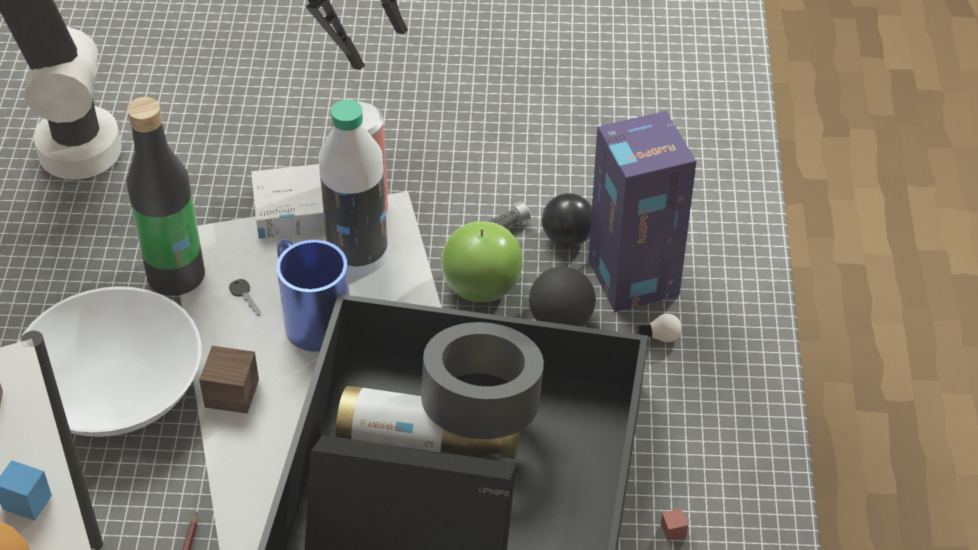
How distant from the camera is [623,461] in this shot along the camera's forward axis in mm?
1540

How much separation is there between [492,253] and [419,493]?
30.7cm

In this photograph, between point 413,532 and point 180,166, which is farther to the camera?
point 180,166

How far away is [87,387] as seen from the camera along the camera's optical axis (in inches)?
66.41

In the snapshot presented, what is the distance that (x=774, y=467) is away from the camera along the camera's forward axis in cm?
163.0

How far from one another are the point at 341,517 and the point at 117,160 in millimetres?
584

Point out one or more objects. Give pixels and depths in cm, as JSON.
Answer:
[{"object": "bowl", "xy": [119, 357], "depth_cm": 171.2}]

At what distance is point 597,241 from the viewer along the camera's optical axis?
1.758 m

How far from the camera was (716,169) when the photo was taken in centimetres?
189.8

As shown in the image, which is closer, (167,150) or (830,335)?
(167,150)

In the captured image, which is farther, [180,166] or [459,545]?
[180,166]

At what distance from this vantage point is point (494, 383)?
1.691m

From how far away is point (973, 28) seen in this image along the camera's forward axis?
337.2 cm

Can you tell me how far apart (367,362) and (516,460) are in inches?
7.38

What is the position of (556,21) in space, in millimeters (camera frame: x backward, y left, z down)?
(-2068, -81, -303)

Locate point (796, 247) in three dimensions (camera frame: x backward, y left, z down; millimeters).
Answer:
(-2978, -528, -47)

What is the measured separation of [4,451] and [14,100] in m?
0.784

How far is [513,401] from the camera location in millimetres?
1548
